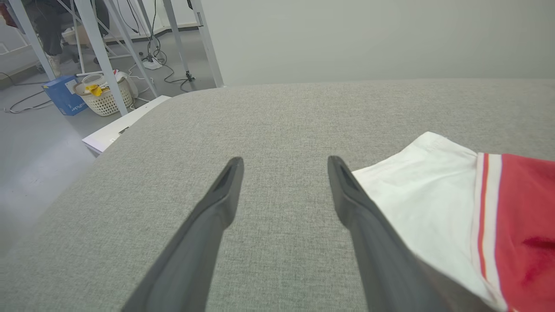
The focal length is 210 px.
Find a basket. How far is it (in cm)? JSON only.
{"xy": [101, 103], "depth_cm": 99.6}
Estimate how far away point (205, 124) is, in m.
0.283
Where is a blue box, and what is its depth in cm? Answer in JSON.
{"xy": [68, 101], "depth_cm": 107.6}
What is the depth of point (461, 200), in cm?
15.9
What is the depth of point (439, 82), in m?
0.318
